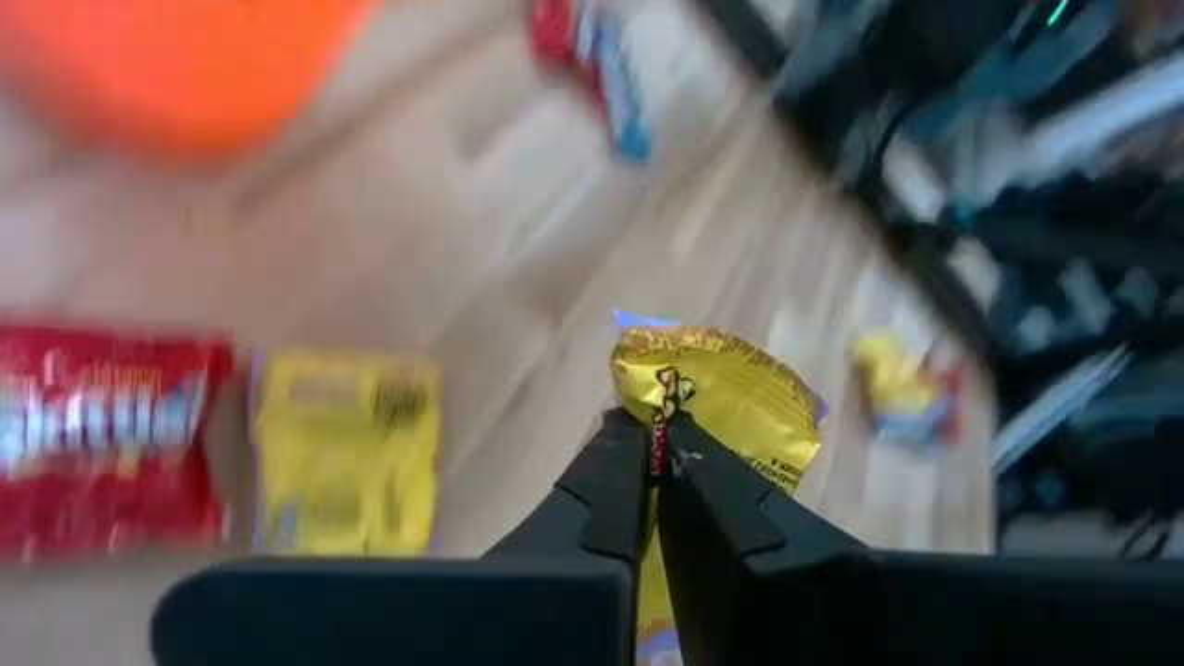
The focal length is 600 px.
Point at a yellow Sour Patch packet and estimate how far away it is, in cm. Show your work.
Position in the image: (346, 406)
Edges: (258, 452), (435, 452)
Apparent size = 435 - 258 = 177 px
True size ~ 6.6 cm
Depth = focal length * true size / apparent size = 600 * 6.6 / 177 = 22.4 cm
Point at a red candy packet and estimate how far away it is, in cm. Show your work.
Position in the image: (108, 391)
Edges: (116, 332), (116, 550)
Apparent size = 550 - 332 = 218 px
True size ~ 7.0 cm
Depth = focal length * true size / apparent size = 600 * 7.0 / 218 = 19.3 cm
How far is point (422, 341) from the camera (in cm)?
27.0
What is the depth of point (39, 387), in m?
0.180
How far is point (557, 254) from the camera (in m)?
0.337
